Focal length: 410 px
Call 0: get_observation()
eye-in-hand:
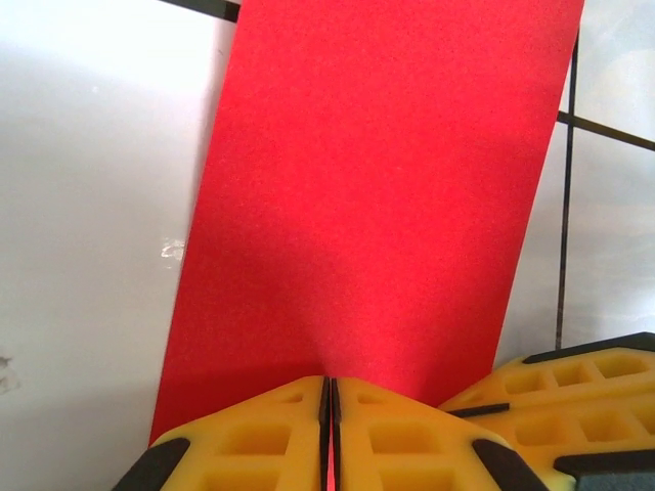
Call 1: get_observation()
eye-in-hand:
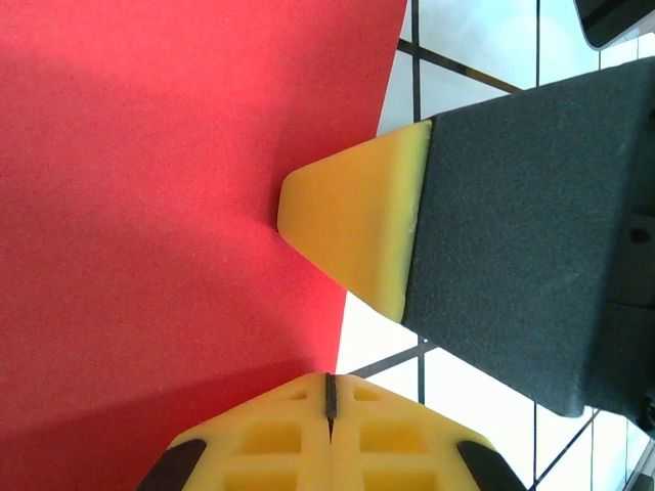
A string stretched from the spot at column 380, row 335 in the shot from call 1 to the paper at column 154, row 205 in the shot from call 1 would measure 7.7 centimeters.
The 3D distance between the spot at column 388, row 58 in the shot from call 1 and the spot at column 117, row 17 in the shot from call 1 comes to 7.7 centimeters.
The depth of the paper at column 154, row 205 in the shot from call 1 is 7.9 centimeters.
